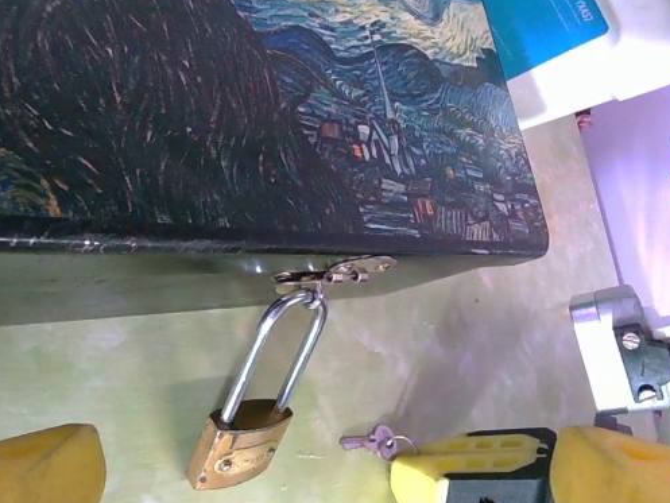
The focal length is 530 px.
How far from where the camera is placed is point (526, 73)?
1.055 ft

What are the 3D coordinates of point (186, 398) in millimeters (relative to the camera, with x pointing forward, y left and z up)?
(177, 50, -50)

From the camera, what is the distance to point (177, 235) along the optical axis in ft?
0.299

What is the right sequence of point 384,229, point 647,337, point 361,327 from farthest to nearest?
point 361,327, point 647,337, point 384,229

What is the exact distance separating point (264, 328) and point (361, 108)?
2.63 inches

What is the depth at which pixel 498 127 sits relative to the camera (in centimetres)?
21.5

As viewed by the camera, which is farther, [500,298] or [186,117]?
[500,298]

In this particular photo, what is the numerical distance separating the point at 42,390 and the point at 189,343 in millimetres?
50

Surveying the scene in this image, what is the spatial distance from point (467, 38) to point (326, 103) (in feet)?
0.365

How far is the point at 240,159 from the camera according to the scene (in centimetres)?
10.7

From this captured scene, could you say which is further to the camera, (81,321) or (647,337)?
(647,337)

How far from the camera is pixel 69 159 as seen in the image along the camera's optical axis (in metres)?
0.080

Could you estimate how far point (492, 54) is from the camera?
237 mm

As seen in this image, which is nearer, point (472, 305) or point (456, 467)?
point (456, 467)

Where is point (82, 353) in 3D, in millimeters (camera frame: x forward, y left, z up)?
(156, 76, -31)

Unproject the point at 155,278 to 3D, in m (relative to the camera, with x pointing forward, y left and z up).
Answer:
(0.112, 0.038, -0.006)

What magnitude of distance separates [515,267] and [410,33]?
26.6 centimetres

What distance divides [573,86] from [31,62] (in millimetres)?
316

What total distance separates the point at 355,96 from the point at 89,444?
0.348 feet

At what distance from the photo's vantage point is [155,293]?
0.430ft

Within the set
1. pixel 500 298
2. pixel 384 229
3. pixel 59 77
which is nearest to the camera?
pixel 59 77

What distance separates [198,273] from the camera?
0.114m

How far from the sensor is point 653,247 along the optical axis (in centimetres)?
65.0
